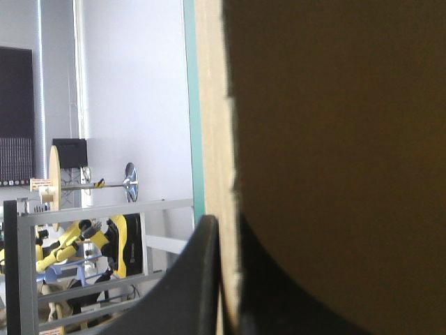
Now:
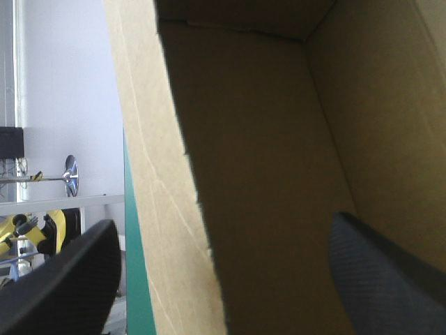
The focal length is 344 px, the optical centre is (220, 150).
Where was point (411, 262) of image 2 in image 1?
on the gripper
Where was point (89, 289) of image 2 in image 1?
on the gripper
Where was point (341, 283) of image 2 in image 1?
on the gripper
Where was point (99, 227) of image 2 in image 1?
on the gripper
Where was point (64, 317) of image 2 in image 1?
on the gripper
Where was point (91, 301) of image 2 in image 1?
on the gripper
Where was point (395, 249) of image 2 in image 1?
on the gripper
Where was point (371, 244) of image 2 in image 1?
on the gripper
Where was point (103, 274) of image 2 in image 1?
on the gripper
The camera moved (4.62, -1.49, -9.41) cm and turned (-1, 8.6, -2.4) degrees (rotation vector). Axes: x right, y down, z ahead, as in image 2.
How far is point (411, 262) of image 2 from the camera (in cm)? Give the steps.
In image 1: it moves with the camera, so can't triangulate
Estimated depth ≈ 8.4 cm
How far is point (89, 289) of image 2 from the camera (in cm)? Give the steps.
In image 1: it moves with the camera, so can't triangulate
Estimated depth ≈ 9.6 cm
